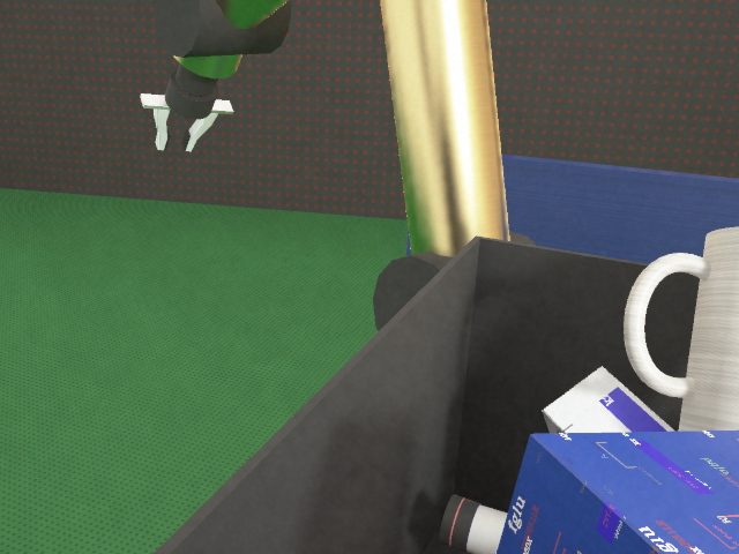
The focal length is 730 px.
Could you check if point (480, 77) is closer to the camera than 40 centimeters? (yes/no)
Answer:
No.
Determine the distance from point (326, 538) to point (480, 77).
Answer:
~37.6 centimeters.
Let me check the distance from point (557, 416) to point (455, 472).
Answer:
~17.1 centimeters.
Work out how far point (388, 316) is from point (468, 42).
Answer:
~22.9 centimeters.
For this image, determine the depth of point (569, 453).
Answer:
~21.8 centimeters.
Check: point (388, 316) nearer than 50 centimeters to camera? (yes/no)
Answer:
No.
which one is more distant point (326, 538) or point (557, 416)
Answer:
Point (557, 416).
So how far away from us is point (455, 472) in this picture?
Answer:
~57.5 centimeters.
